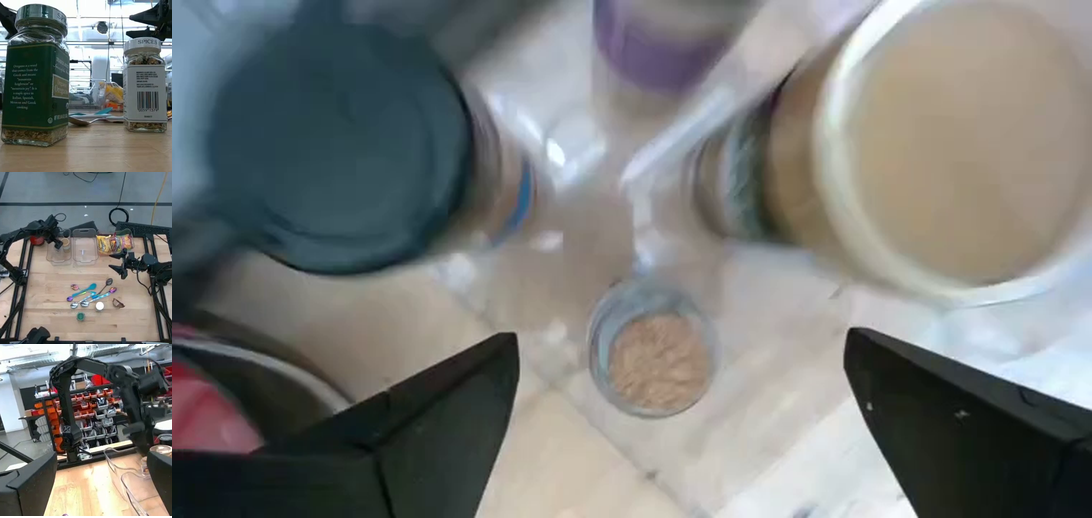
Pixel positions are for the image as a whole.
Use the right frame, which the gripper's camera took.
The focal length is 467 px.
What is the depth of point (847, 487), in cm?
20.7
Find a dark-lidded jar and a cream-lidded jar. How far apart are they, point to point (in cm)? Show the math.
Dark-lidded jar: pixel (337, 144), depth ≈ 7.3 cm
Cream-lidded jar: pixel (934, 144), depth ≈ 7.4 cm
Difference in the image plane ≈ 9.5 cm
Depth difference = 7.4 - 7.3 = 0.1 cm
Distance = √(difference in the image plane² + depth difference²) = √(9.5² + 0.1²) = 9.5 cm
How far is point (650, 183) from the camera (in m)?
0.185
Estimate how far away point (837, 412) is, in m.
0.203
